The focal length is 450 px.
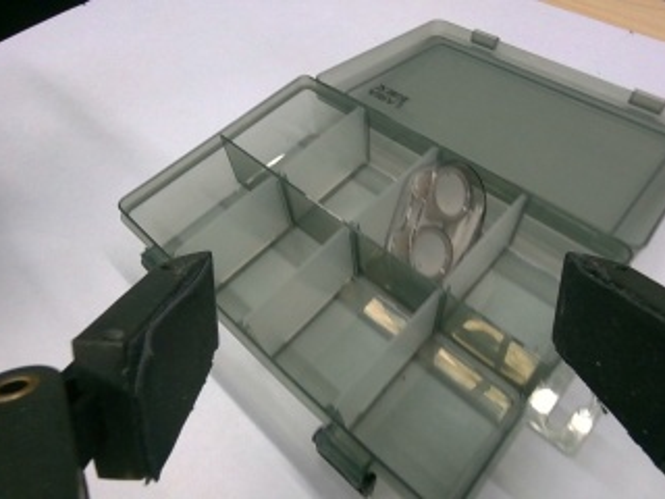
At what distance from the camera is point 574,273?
8.7 centimetres

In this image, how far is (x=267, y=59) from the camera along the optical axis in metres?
0.349

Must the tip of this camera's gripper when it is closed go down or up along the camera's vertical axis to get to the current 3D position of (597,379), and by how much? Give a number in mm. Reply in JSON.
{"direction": "down", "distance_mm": 18}

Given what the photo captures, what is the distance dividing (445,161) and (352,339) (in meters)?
0.098

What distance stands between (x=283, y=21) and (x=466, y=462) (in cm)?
35.3

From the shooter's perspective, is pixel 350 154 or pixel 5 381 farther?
pixel 350 154

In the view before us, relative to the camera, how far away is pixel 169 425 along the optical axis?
73 mm

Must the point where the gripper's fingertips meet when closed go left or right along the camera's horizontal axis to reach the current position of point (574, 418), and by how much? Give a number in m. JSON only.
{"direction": "right", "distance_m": 0.070}

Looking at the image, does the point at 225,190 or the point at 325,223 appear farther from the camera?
the point at 225,190

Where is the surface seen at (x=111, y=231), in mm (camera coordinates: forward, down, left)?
(266, -10, 129)

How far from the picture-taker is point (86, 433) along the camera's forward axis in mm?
63

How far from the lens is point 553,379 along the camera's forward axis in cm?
15.6

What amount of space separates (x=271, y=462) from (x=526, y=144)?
222mm

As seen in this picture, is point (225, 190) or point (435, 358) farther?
point (225, 190)

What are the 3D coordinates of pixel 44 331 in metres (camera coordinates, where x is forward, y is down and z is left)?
(0.233, 0.042, 0.146)

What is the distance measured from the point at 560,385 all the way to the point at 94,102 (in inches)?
13.84

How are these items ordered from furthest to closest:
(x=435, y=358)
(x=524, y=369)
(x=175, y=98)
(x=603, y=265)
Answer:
1. (x=175, y=98)
2. (x=435, y=358)
3. (x=524, y=369)
4. (x=603, y=265)

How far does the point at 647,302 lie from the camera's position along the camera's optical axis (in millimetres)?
71

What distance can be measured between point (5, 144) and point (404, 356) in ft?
1.032

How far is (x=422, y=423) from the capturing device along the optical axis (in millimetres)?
188

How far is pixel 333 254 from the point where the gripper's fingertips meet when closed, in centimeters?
8.8

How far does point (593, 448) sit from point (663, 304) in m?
0.137

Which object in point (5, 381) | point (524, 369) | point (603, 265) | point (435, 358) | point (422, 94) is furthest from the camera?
point (422, 94)

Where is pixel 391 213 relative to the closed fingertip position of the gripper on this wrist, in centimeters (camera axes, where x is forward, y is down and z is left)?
(10.5, -2.4, -1.6)

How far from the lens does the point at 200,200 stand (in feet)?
0.840

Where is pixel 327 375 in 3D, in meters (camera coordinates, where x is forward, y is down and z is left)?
(0.203, 0.056, 0.002)

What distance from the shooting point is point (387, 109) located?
28.3cm
